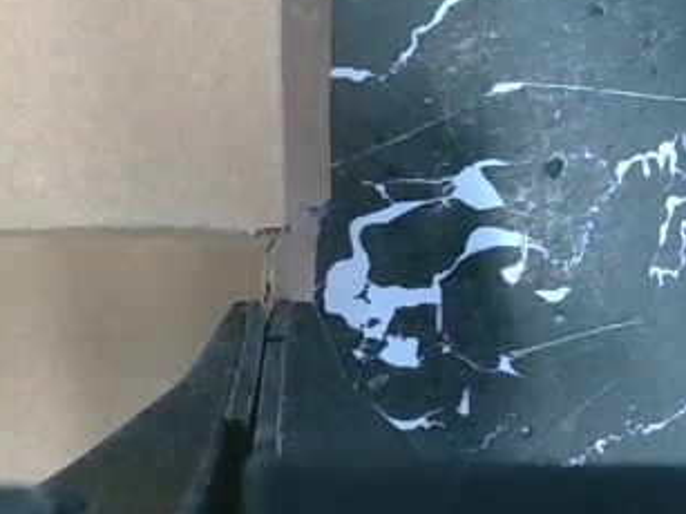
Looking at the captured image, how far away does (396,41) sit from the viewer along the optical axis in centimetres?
18.1

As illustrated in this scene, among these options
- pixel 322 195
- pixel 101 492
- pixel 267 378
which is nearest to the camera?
pixel 101 492

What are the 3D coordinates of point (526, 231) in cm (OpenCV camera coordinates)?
(3.4, -0.5, 18.3)

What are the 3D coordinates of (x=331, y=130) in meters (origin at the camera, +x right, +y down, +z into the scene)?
(-0.002, -0.024, 0.183)

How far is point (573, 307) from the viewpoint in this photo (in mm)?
184

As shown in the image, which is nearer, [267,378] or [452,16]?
[267,378]

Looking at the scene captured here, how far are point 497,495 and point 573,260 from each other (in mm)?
154

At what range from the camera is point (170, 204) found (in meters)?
0.127

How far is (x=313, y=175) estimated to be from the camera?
153 mm

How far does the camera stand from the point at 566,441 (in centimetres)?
18.7

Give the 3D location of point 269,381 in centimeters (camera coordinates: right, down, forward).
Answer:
(-0.8, 1.4, 10.8)

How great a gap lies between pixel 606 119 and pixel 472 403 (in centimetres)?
5.9

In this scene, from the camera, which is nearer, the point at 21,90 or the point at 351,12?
the point at 21,90

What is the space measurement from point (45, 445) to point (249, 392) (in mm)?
84

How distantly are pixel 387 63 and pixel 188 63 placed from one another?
0.207 feet

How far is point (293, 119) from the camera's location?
135 mm

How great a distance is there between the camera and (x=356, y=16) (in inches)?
7.11

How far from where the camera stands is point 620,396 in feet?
0.606

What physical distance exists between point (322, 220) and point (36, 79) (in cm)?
7.2

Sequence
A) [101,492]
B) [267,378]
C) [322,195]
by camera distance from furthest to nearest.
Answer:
[322,195] → [267,378] → [101,492]

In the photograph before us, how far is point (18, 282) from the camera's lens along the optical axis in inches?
6.69

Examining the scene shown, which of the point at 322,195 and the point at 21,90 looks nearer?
the point at 21,90

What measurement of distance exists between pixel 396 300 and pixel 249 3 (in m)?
0.077
